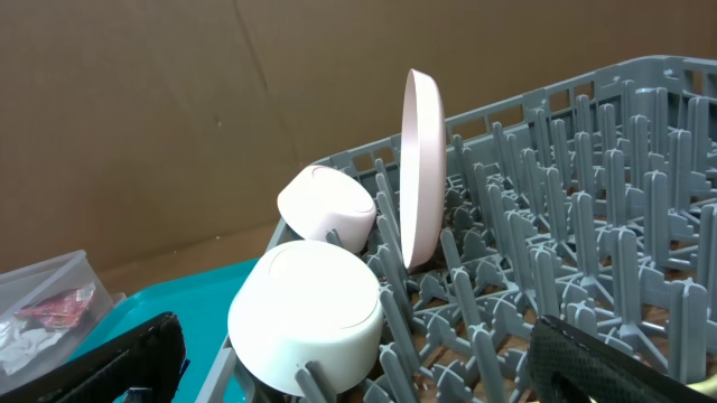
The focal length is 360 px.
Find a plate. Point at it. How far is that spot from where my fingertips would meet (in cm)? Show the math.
Where the fingertips would meet: at (354, 333), depth ≈ 9.5 cm
Plate: at (425, 168), depth ≈ 26.2 cm
Forward = object depth − fingertip depth = 26.2 − 9.5 = 16.7 cm
Right of the fingertips ≈ 5.1 cm
Down from the fingertips ≈ -5.7 cm
Total distance = √(forward² + right² + down²) = √(16.7² + 5.1² + (-5.7)²) = 18.4 cm
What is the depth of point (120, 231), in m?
0.710
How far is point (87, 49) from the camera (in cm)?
55.7
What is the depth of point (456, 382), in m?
0.248
